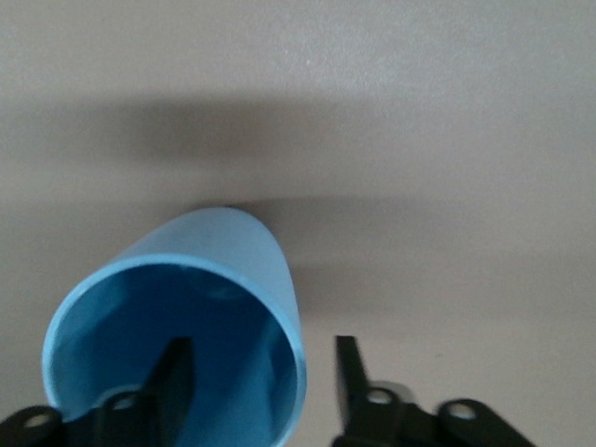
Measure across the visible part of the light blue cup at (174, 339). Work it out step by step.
Real size ~ 7.6 cm
Endpoints: (44, 342), (301, 337)
Size in the image = sqrt((301 - 44)**2 + (342 - 337)**2) = 257 px
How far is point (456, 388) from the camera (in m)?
0.245
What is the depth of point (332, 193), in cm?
22.2
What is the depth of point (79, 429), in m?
0.111
